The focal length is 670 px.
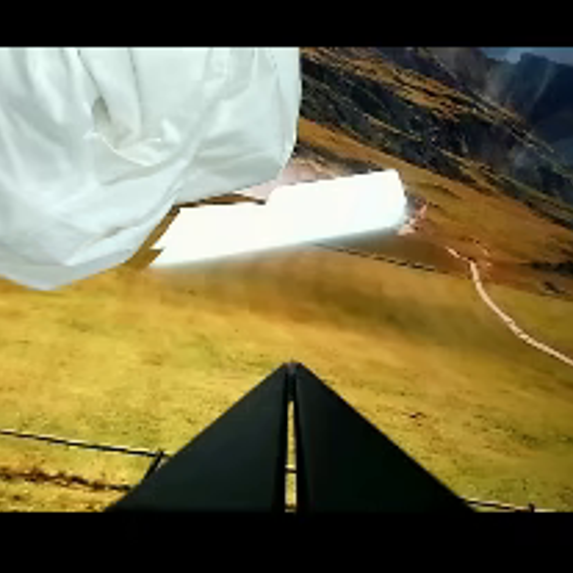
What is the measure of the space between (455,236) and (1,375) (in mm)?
401

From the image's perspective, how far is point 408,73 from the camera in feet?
2.096

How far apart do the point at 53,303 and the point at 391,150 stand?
327mm

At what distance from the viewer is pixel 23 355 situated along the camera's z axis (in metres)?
0.496

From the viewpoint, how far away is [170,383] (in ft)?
1.673

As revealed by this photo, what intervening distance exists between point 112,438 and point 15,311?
0.403 feet

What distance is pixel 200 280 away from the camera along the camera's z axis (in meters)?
0.540

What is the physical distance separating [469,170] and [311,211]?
16.5 centimetres

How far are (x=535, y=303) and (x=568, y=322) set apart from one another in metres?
0.035

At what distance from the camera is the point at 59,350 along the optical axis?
50.2 cm

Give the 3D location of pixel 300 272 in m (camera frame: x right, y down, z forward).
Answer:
(0.012, -0.012, 0.560)

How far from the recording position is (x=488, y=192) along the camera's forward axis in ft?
2.077

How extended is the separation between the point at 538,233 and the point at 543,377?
0.462 ft

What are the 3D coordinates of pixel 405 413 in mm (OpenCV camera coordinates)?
(97, 104, 545)

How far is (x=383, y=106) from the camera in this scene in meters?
0.626

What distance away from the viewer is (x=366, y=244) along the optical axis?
586 mm

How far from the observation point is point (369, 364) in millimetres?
551

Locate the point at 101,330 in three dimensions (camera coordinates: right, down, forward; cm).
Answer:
(-14.4, 3.4, 51.2)
